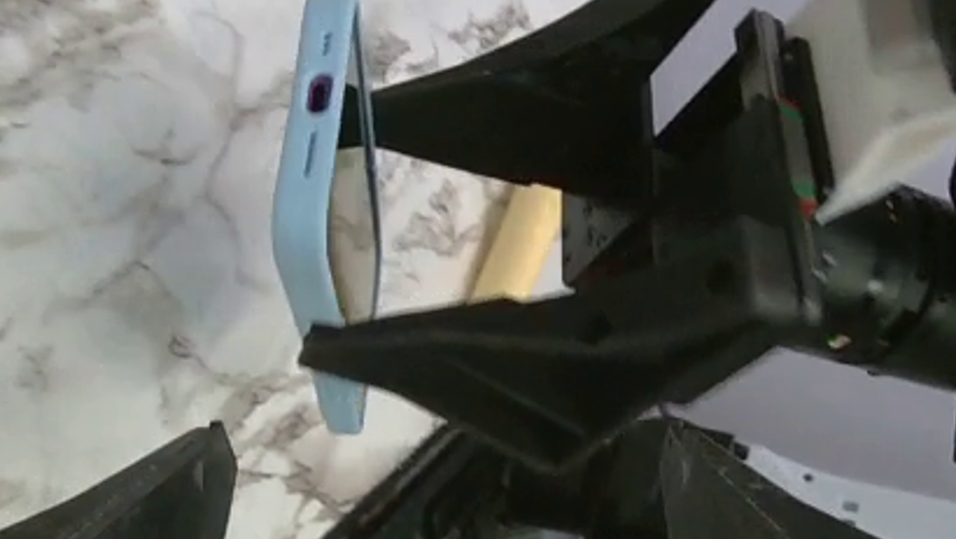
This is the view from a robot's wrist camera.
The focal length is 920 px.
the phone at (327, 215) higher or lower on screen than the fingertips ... higher
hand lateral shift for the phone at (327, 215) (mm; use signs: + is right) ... -27
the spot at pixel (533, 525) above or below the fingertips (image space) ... below
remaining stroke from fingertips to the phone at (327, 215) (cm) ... 6.7
